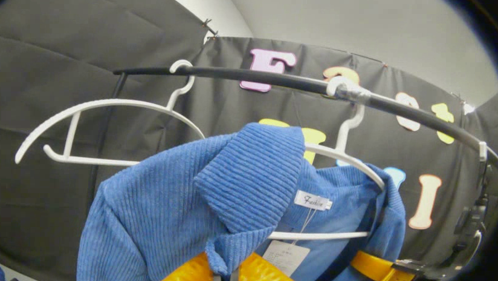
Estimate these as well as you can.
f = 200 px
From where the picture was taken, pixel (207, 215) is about 0.131 metres away.
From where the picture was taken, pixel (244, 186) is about 0.109 metres away.
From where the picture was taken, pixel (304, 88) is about 0.224 metres away.
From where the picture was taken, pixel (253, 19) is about 2.309 metres away.
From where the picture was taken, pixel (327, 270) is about 0.192 metres away.
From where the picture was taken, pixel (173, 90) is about 1.075 metres away.
